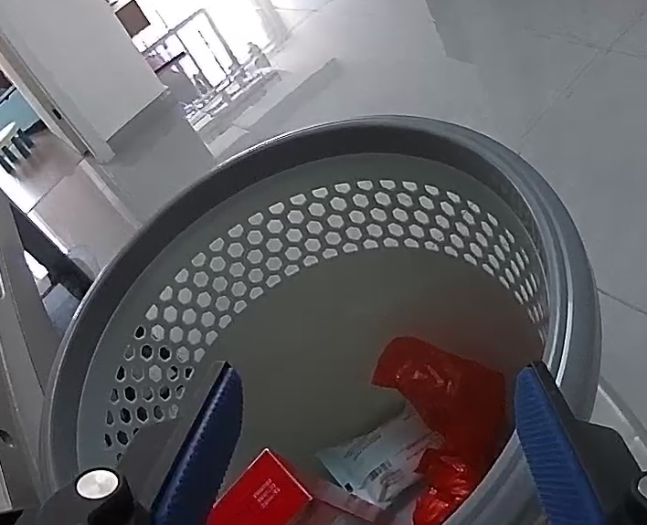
Q1. Distance of the spot at pixel <194, 88> from camera < 130 cm?
Options: Yes | No
A1. No

Q2. Distance of the spot at pixel <450, 128> from camera < 51 cm?
Options: No | Yes
A2. Yes

Q3. Distance of the spot at pixel <290, 325> from camera < 20 cm?
Options: Yes | No
A3. No

Q4. Distance of the spot at pixel <354, 485> from camera < 20 cm?
Options: No | Yes
A4. No

Q5. Distance of the spot at pixel <270, 516> from camera < 44 cm?
Options: Yes | No
A5. Yes

Q6. Distance of the spot at pixel <521, 36> from camera < 340 cm?
Options: Yes | No
A6. Yes

Q7. What's the range from the camera to the spot at pixel <602, 190>?
Options: 109 cm | 163 cm | 244 cm
A7. 109 cm

Q8. how far apart the spot at pixel <521, 36> and the spot at pixel <194, 88>
Options: 300 cm | 152 cm | 77 cm | 39 cm
A8. 152 cm

